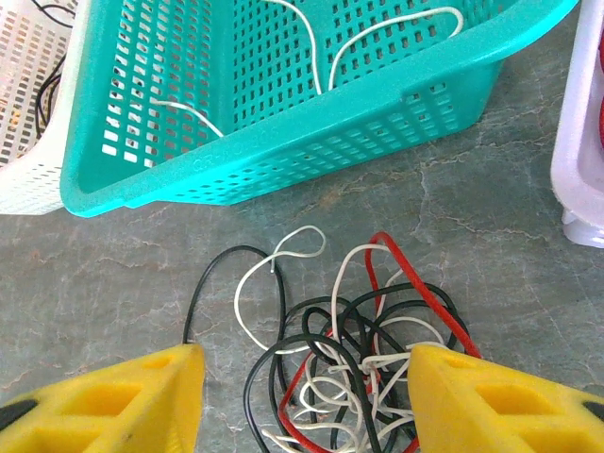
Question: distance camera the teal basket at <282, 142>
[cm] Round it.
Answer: 14

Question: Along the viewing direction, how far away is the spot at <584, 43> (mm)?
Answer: 117

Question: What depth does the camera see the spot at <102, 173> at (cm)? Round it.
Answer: 22

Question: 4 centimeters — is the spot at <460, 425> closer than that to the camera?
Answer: no

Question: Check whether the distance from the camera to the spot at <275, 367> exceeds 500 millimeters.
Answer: no

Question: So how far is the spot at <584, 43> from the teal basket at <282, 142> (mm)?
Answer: 103

